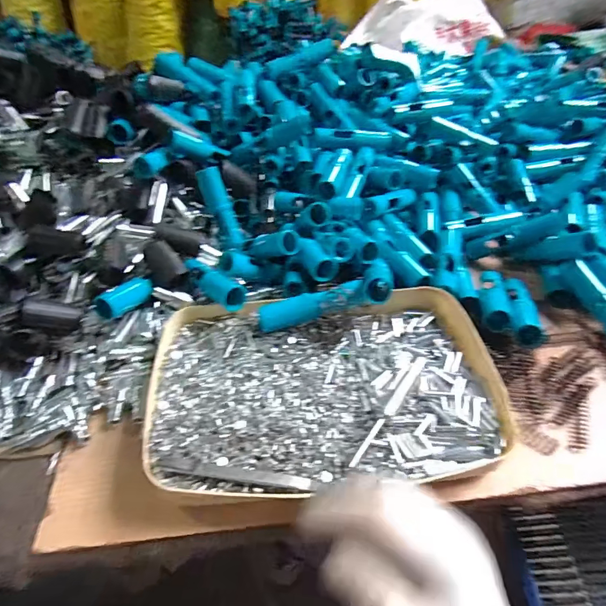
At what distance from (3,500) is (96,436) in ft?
0.326

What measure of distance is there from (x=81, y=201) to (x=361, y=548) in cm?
58.2

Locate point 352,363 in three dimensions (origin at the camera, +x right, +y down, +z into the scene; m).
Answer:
(0.053, 0.065, 0.445)

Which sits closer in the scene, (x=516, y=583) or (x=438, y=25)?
(x=516, y=583)

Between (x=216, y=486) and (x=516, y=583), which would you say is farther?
(x=516, y=583)

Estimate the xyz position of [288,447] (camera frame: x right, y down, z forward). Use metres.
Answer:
(-0.013, 0.127, 0.367)

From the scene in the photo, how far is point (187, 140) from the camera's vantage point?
607 mm

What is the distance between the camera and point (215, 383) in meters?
0.420

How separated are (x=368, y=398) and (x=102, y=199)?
463mm

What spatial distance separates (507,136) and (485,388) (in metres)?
0.515

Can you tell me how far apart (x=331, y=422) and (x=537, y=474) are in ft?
0.636

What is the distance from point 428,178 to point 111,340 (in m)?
0.507

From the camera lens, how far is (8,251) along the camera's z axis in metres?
0.553

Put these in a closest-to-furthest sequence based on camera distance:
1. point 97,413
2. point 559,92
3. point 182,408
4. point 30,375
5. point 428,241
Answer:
point 182,408 < point 97,413 < point 30,375 < point 428,241 < point 559,92

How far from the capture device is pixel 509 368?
46.0cm

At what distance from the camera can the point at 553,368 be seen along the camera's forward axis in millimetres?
464

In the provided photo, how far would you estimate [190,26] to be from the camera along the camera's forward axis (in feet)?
7.635

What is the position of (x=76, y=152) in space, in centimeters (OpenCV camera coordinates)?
(-35.1, -23.3, 65.1)

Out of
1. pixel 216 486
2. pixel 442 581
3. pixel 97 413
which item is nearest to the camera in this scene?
pixel 442 581

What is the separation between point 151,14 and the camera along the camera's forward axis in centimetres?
230.4

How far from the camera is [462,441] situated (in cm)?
36.7

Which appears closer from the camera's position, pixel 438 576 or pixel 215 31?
pixel 438 576

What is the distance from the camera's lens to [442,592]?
208 mm
